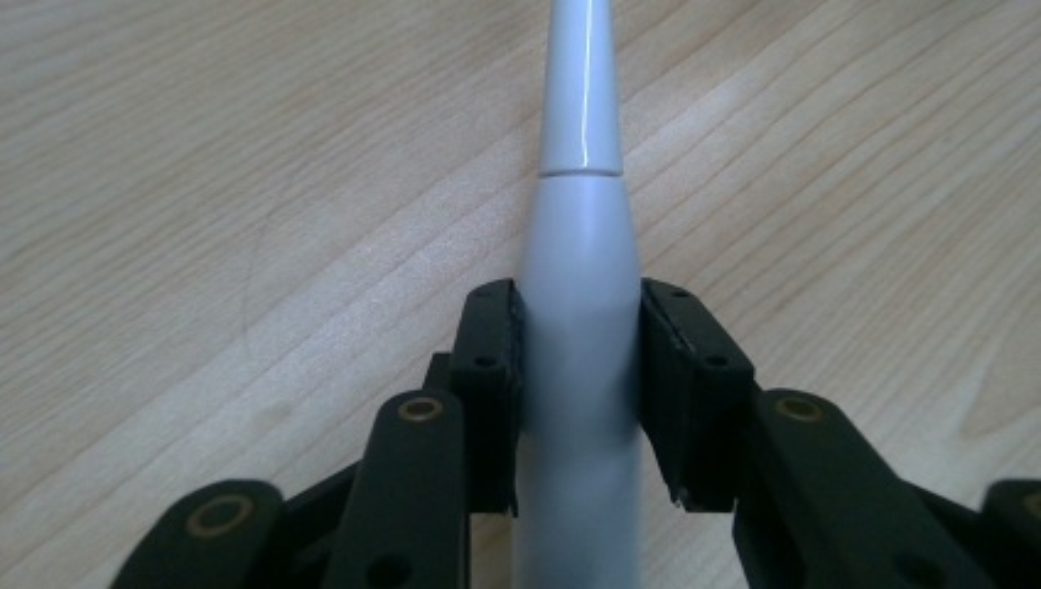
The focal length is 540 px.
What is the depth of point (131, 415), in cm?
12.0
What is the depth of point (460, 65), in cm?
13.1
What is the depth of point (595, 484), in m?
0.091
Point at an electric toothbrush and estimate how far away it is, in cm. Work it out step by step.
Position in the image: (578, 305)
Endpoints: (521, 294), (639, 294)
Size in the image = 639 − 521 = 118 px
True size ≈ 2.1 cm
Distance from the camera = focal length × true size / size in the image = 540 × 2.1 / 118 = 9.6 cm
